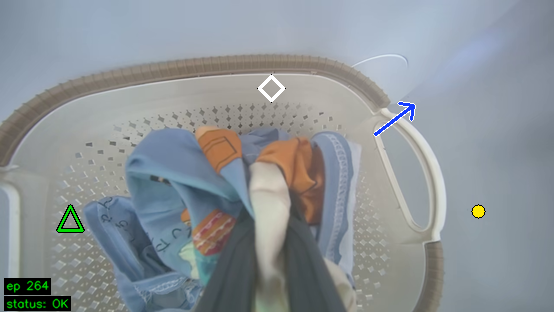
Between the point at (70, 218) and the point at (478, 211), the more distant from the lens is the point at (478, 211).
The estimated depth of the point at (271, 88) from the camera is 181 millimetres.
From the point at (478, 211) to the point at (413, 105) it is 184 millimetres.
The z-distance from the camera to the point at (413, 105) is 352 millimetres.
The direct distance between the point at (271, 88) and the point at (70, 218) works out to 196 millimetres.
